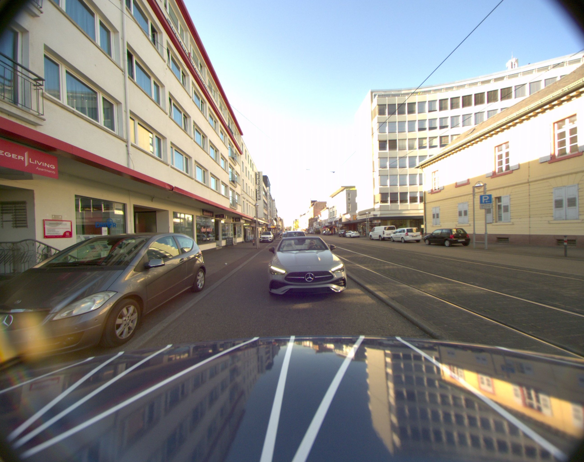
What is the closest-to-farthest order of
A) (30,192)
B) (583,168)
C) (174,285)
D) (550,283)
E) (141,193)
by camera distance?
(174,285) < (30,192) < (550,283) < (141,193) < (583,168)

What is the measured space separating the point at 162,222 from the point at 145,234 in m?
1.85

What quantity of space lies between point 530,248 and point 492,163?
23.5ft

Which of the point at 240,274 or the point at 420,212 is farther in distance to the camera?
the point at 420,212

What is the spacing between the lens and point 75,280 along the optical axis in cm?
294

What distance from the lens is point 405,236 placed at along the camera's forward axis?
2162cm

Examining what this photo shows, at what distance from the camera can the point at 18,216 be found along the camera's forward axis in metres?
5.16

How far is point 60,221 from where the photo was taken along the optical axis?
585cm

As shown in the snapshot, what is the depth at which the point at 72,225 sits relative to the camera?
242 inches

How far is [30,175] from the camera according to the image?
410 cm

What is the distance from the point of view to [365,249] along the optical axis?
1610 centimetres

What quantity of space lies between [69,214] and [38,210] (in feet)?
2.47

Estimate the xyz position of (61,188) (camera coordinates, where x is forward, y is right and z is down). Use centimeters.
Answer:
(586, -663, -129)

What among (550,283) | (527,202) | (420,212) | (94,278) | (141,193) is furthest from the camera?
(420,212)

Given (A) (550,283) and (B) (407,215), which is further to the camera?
(B) (407,215)

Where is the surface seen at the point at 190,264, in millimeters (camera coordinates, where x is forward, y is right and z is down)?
(4972, -2486, 765)

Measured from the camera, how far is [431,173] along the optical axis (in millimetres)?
23359

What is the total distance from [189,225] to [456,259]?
16.2 m

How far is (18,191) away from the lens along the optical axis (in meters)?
4.94

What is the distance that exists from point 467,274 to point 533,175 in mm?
13554

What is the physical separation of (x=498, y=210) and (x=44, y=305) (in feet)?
78.5

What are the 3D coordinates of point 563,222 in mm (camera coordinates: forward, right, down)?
(12324, 16226, -624)

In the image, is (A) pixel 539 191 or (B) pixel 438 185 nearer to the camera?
(A) pixel 539 191
